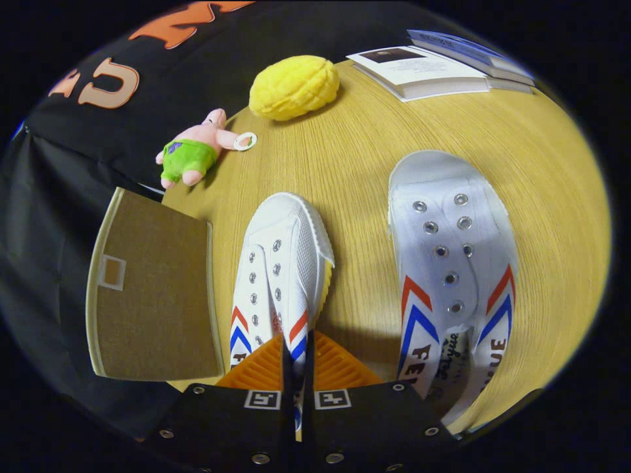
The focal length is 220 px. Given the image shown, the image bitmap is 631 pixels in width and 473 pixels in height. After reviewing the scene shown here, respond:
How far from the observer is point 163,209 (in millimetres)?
252

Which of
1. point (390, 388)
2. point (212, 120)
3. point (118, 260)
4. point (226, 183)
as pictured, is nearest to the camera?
point (390, 388)

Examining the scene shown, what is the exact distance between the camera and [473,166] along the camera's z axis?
13.1 centimetres

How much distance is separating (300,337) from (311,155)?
20.4 cm

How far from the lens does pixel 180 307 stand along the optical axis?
218 mm

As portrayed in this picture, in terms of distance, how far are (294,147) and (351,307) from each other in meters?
0.212

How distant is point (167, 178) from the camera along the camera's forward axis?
0.360 meters

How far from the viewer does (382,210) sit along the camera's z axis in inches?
6.59

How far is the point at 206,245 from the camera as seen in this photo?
29.7 cm

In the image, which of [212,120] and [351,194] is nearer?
[351,194]

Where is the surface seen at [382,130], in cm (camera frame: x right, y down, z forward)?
(6.8, -11.9, 18.1)

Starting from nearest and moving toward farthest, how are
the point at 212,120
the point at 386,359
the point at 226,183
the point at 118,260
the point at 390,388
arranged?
the point at 390,388, the point at 386,359, the point at 118,260, the point at 226,183, the point at 212,120

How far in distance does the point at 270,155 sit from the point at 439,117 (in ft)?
0.700

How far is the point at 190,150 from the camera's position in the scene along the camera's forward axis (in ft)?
1.114

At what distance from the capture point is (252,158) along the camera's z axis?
11.37 inches

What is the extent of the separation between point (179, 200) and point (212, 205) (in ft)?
0.620

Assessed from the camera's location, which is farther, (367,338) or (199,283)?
(199,283)

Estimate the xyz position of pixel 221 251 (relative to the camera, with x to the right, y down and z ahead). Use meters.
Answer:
(-0.130, 0.024, 0.280)

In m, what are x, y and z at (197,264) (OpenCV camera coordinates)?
(-0.167, 0.044, 0.271)

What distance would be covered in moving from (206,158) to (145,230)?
0.697 ft

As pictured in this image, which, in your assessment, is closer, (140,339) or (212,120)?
(140,339)

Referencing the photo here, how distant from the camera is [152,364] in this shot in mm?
144

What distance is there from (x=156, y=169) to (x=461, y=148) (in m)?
1.187
